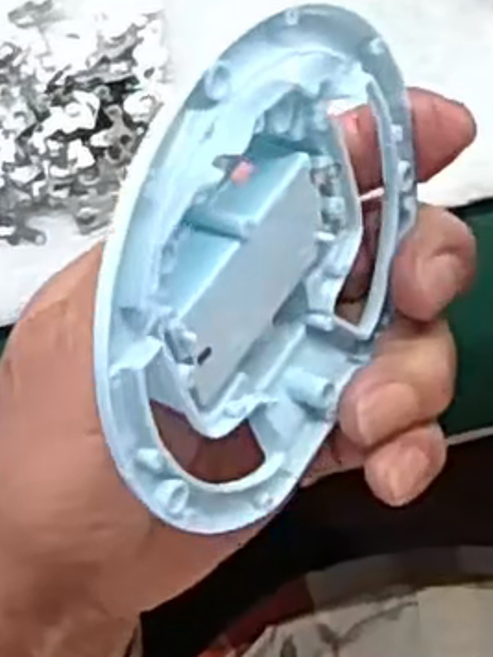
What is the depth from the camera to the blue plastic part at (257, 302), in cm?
23.5
